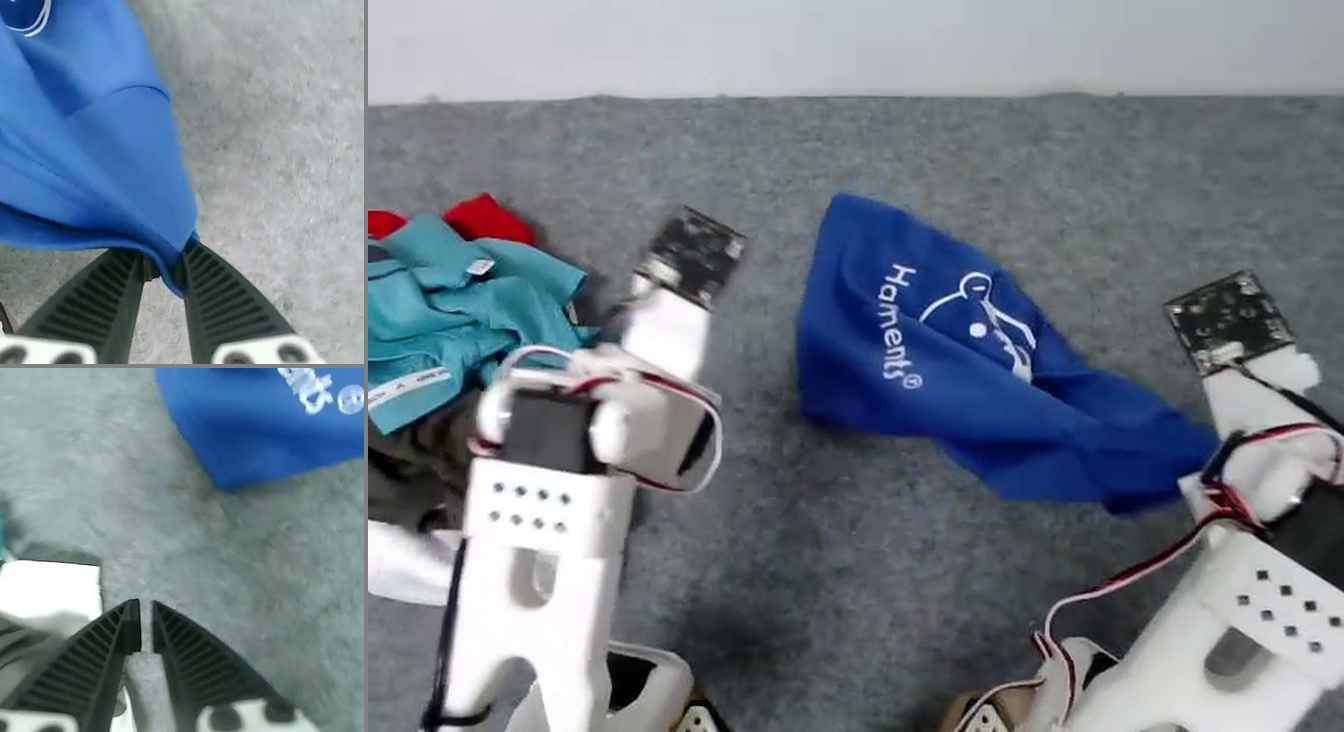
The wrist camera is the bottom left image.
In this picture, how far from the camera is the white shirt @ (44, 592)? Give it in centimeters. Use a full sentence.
The z-distance from the camera to the white shirt @ (44, 592) is 23.5 centimeters.
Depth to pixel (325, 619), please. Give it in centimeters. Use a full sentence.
Pixel (325, 619) lies at roughly 24.5 centimeters from the camera.
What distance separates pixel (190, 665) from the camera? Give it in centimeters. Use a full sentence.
Along the camera's viewing axis, pixel (190, 665) is 9.7 centimeters out.
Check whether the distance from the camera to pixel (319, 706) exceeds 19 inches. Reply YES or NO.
NO
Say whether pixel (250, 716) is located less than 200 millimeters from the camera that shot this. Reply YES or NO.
YES
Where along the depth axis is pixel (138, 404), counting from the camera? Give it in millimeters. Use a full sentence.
The distance between the lens and pixel (138, 404) is 260 millimeters.
